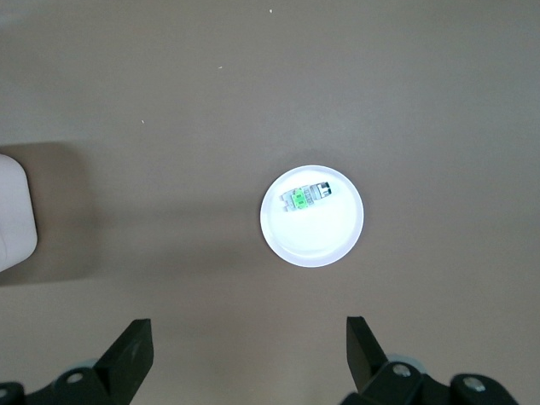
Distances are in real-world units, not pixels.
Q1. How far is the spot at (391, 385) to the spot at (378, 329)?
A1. 594 mm

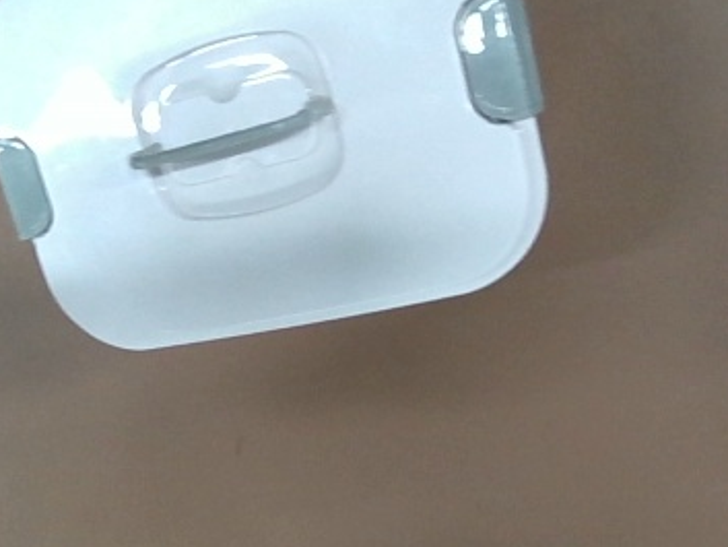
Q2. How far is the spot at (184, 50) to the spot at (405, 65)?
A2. 130 mm

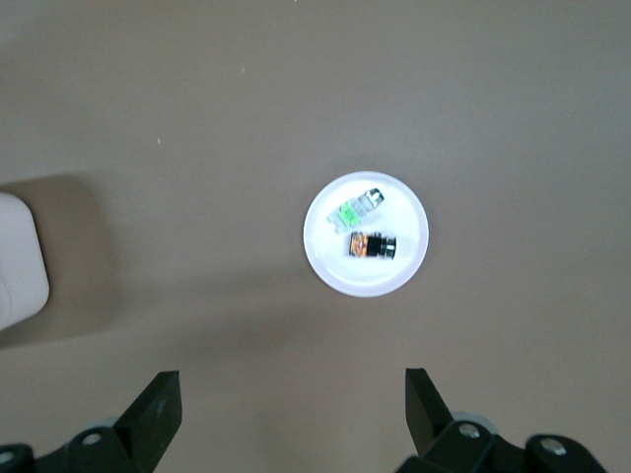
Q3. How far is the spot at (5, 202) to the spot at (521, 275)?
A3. 773 mm

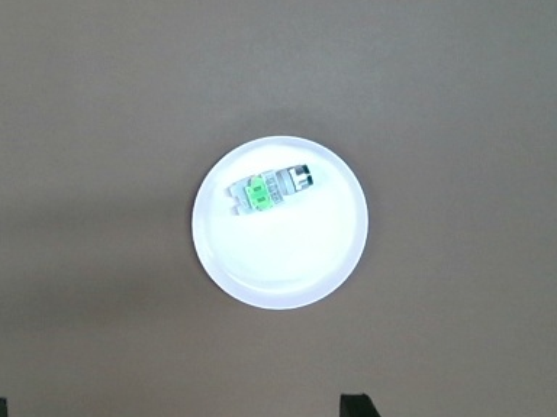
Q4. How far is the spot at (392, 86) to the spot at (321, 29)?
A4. 96 mm

